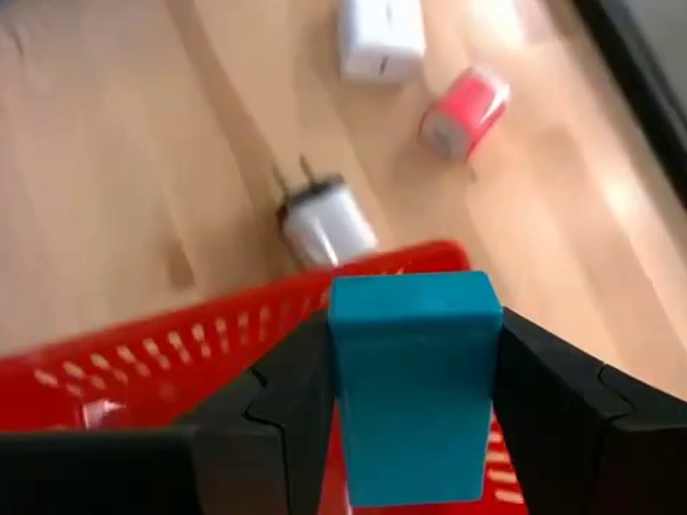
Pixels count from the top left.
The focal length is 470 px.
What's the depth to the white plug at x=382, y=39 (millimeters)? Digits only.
215
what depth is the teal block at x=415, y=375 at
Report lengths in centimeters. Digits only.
9.7
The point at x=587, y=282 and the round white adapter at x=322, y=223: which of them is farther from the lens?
point at x=587, y=282
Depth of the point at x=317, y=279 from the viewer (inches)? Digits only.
5.9
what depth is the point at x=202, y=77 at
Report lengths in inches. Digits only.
8.7
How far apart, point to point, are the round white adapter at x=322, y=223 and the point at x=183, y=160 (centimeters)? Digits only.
7.3
